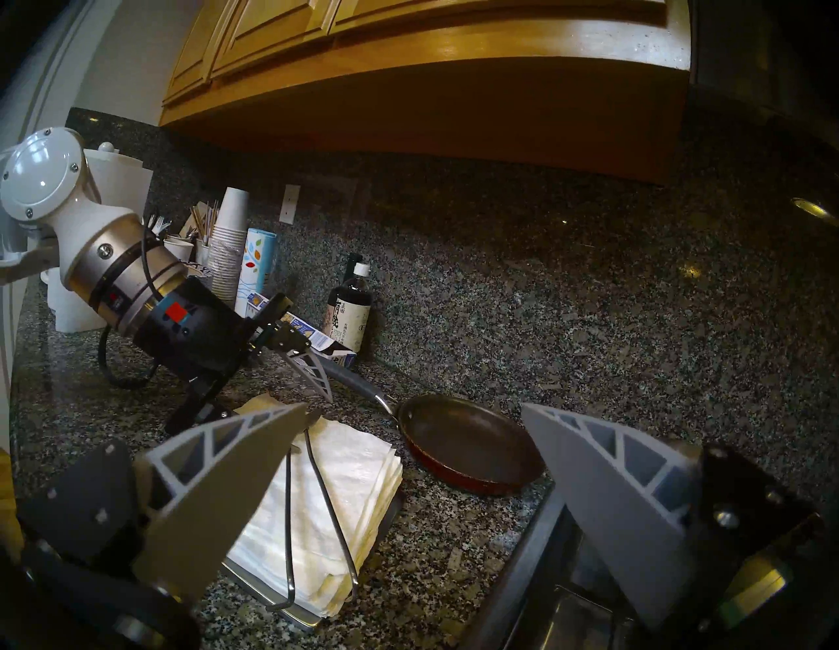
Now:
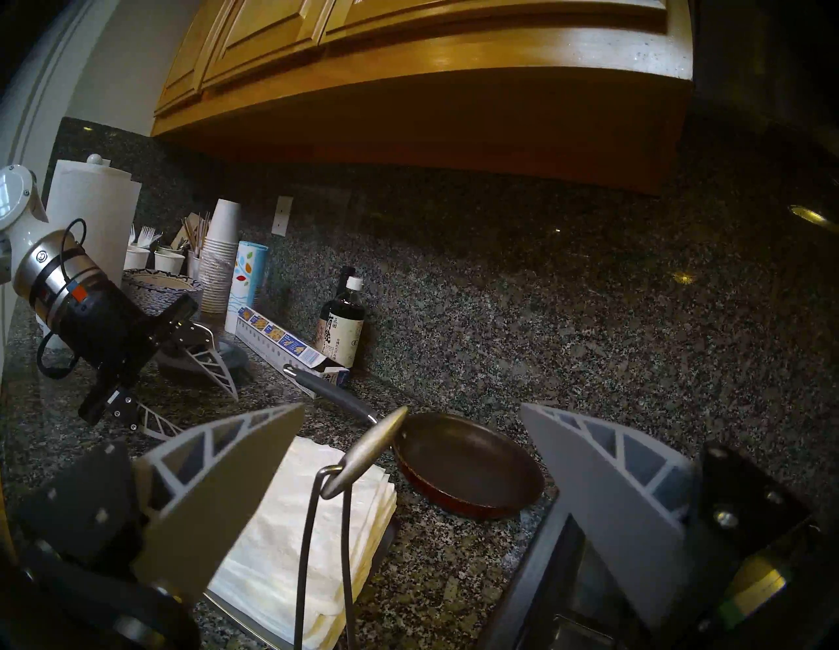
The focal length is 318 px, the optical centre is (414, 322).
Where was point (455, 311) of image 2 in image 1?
[461, 297]
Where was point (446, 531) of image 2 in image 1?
[450, 505]
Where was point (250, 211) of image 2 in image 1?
[257, 199]
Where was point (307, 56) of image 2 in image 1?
[316, 46]
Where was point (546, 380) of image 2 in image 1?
[549, 364]
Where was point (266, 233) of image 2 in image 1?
[274, 221]
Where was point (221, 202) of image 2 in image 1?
[229, 191]
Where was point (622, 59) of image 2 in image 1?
[622, 49]
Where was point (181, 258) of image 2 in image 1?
[190, 246]
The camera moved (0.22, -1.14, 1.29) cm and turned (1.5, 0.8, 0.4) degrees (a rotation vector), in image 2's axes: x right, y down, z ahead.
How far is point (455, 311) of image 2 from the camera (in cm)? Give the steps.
Match in image 1: (461, 297)
Lens distortion: small
With the camera's turn undone = (461, 297) rotated by (-1.5, -0.8, -0.4) degrees = (456, 305)
Shift in y = 305 - 311 = -6 px, too small to triangulate
Depth: about 59.4 cm
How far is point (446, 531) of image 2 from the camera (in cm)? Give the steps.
Match in image 1: (450, 505)
Lens distortion: too large to triangulate
Depth: about 32.4 cm
